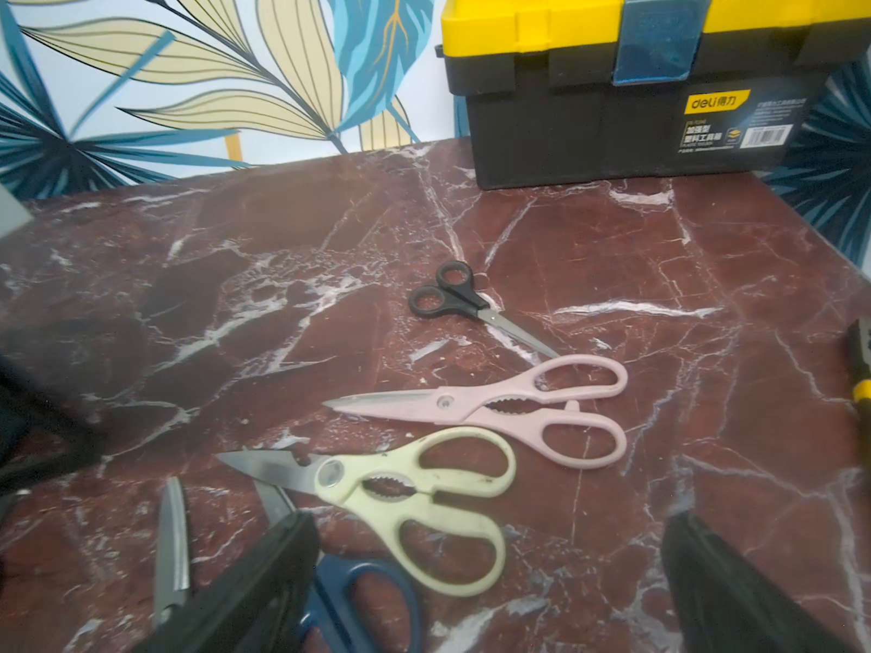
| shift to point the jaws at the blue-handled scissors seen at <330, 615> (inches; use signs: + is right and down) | (-3.1, +4.6) |
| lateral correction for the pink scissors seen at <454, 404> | left |
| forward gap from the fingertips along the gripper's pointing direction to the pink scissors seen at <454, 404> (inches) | 5.4 |
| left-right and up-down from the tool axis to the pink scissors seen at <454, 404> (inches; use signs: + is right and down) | (-0.9, +2.8) |
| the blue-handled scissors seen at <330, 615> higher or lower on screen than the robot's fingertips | lower |
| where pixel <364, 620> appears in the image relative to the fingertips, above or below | below |
